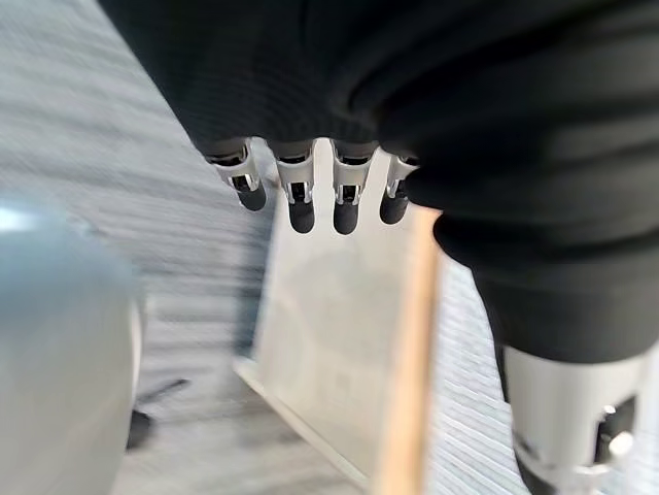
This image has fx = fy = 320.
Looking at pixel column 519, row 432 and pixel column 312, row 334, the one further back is pixel column 312, row 334.
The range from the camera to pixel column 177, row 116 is 8.4 centimetres.
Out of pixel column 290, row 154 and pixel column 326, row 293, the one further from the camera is pixel column 326, row 293.
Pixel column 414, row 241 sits 28.0 centimetres from the camera.
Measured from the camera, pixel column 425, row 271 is 27.7 centimetres away.
